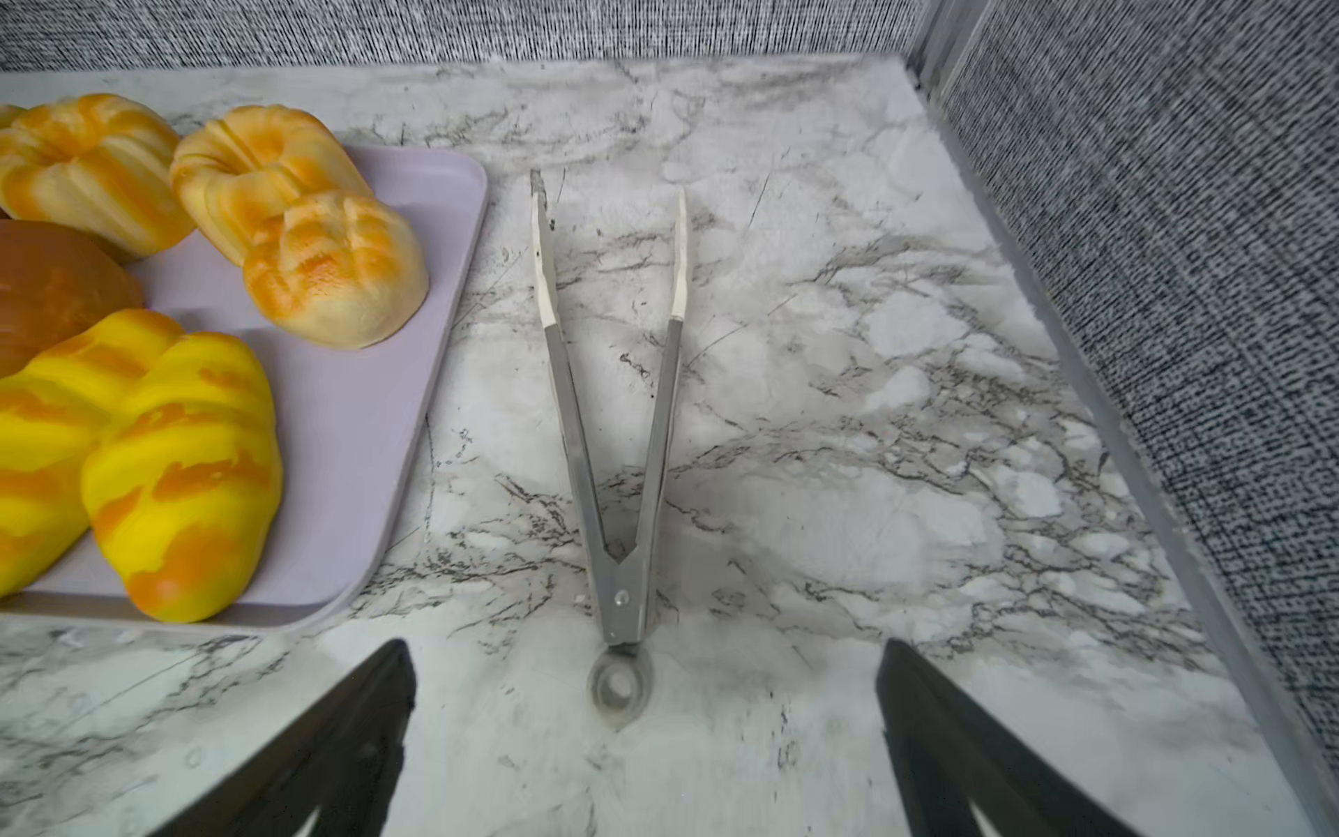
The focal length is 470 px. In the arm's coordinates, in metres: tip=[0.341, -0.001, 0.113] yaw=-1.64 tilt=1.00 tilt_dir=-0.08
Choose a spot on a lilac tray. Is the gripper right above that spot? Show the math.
Lilac tray: pixel (351, 399)
Spot straight below the gripper: (641, 684)
Offset right in the image ≈ -0.145 m
Offset up in the image ≈ 0.117 m
Image right, in the arm's axes = (cos(yaw), sin(yaw)) = (cos(-1.64), sin(-1.64)) = (-0.069, -0.998)
Image up, in the arm's axes = (-sin(yaw), cos(yaw)) = (0.998, -0.069)
Move = offset right × image right + offset up × image up = -0.145 × (-0.069, -0.998) + 0.117 × (0.998, -0.069) = (0.127, 0.137) m
Target = tip + move = (0.341, -0.001) + (0.127, 0.137) = (0.468, 0.136) m
Distance to move = √(0.127² + 0.137²) = 0.187 m
Lined up (within 0.02 m)? 0.187 ≥ 0.02, so no
